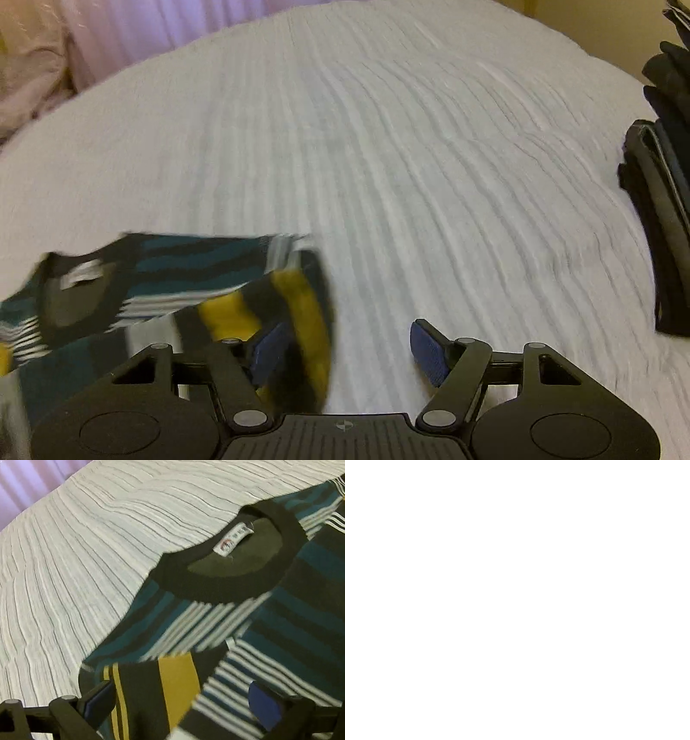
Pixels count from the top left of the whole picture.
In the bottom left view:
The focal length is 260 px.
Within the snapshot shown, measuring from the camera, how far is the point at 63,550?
43.5cm

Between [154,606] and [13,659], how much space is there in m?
0.212

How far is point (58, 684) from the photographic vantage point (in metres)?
0.239

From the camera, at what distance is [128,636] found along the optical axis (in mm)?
242

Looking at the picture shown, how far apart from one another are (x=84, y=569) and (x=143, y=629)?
0.174 m

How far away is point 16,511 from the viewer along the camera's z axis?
1.269 metres

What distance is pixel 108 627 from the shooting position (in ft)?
0.859

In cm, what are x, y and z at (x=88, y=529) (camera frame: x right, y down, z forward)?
(-15.0, -12.9, 44.7)

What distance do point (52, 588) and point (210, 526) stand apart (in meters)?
0.242

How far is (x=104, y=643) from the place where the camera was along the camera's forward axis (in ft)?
0.813

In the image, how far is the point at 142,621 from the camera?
0.812ft

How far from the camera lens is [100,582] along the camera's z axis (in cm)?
32.2

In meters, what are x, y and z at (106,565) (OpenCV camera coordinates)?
(-0.088, -0.047, 0.343)

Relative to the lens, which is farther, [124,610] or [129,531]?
[129,531]

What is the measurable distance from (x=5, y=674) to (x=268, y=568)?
0.339 metres

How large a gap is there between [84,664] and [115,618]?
0.185 ft

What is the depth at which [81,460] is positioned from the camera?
4.434 ft

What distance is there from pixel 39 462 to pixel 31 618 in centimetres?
132.6

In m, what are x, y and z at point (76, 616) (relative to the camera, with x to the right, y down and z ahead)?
(-0.113, 0.018, 0.298)
